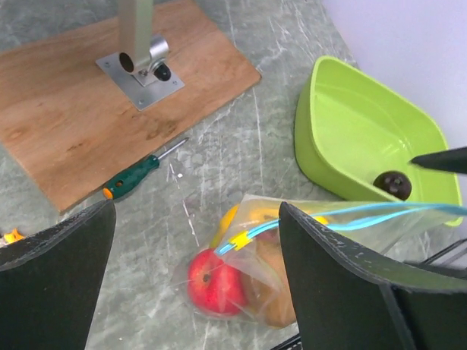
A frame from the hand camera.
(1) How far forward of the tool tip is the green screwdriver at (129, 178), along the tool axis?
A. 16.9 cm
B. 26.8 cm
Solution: A
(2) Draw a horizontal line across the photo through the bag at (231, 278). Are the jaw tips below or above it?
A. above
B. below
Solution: A
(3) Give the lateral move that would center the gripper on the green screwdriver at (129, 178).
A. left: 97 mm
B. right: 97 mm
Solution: A
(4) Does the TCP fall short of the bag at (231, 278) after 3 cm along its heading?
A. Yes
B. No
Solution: A
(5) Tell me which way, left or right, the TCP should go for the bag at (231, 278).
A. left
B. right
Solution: B
